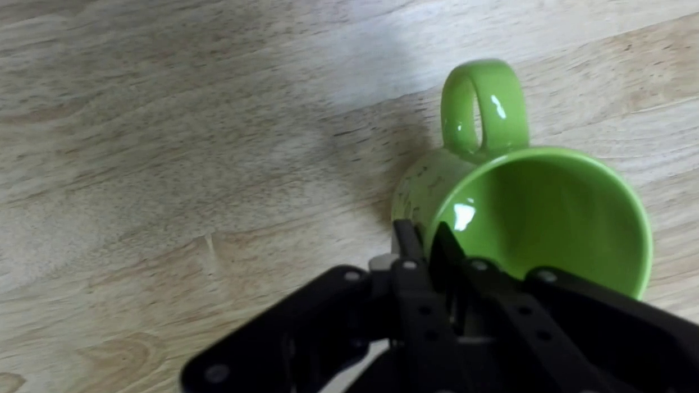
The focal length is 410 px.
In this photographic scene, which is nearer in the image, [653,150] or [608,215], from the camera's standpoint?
[608,215]

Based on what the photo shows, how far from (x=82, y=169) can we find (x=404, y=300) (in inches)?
9.57

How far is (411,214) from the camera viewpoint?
0.19 metres

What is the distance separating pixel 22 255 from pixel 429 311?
28.3cm

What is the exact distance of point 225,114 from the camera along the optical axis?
25.9cm

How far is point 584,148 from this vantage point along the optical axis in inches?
11.02

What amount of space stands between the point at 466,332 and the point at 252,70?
201 mm

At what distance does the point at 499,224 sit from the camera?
0.24 meters

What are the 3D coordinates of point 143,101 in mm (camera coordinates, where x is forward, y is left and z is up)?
(255, 127, 58)

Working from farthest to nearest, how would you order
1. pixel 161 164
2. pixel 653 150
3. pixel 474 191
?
pixel 653 150 → pixel 161 164 → pixel 474 191

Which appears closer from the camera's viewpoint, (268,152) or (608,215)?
(608,215)

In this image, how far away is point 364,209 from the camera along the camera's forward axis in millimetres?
275

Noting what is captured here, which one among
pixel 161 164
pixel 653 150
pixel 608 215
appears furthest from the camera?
pixel 653 150

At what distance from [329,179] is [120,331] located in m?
0.17

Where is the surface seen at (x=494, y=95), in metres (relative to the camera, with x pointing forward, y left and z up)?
(0.164, -0.057, 0.040)

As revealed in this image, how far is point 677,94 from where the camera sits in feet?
0.91

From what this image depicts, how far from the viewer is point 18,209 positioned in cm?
25.9

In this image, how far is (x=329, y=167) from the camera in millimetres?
269

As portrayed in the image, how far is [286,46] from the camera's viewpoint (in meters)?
0.26

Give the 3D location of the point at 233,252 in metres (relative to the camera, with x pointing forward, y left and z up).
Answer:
(0.274, 0.077, -0.038)

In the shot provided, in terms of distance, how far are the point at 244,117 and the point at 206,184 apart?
0.05 meters

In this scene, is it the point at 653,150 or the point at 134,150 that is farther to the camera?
the point at 653,150

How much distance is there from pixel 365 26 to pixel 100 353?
279mm
